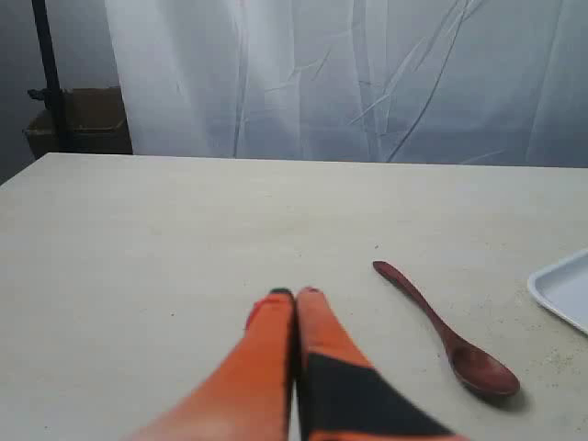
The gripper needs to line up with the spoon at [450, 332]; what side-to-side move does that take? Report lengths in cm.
12.5 cm right
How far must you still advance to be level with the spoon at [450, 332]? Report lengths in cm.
20.5 cm
